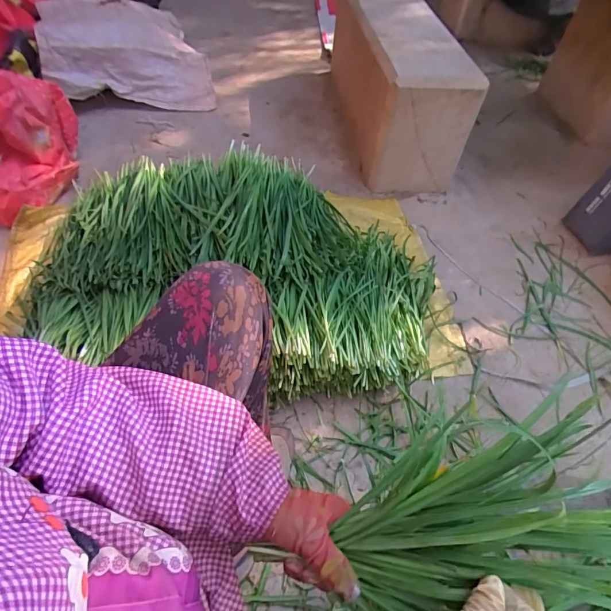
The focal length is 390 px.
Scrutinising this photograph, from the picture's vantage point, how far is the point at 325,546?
335 millimetres

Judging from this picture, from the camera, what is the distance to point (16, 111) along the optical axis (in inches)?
33.04

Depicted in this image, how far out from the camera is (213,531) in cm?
35.3

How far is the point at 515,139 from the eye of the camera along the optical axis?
1.31m

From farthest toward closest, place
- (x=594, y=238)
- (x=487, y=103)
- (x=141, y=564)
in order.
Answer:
1. (x=487, y=103)
2. (x=594, y=238)
3. (x=141, y=564)

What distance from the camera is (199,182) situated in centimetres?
86.0

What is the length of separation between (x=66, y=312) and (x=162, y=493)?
453mm

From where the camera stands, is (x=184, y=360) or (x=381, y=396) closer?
(x=184, y=360)

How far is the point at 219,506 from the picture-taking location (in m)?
0.35

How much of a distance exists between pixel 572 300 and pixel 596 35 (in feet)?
2.74

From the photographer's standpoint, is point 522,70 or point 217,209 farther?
point 522,70

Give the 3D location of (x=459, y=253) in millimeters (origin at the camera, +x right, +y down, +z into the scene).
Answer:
(400, -135, 1008)

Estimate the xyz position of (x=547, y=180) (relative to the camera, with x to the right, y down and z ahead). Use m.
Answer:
(0.730, -0.377, 1.170)

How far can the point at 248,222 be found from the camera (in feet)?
2.57

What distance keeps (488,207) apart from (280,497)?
104.3cm

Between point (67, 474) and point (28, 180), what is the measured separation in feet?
2.80

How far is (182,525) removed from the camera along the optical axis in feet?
1.15

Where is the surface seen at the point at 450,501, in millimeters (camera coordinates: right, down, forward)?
(116, 157, 311)

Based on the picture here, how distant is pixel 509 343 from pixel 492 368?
0.279ft

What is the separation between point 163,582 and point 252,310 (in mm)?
256

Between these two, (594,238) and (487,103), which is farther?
(487,103)

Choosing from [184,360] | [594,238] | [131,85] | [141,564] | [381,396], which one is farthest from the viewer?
[131,85]

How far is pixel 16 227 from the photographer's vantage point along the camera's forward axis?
0.90 meters
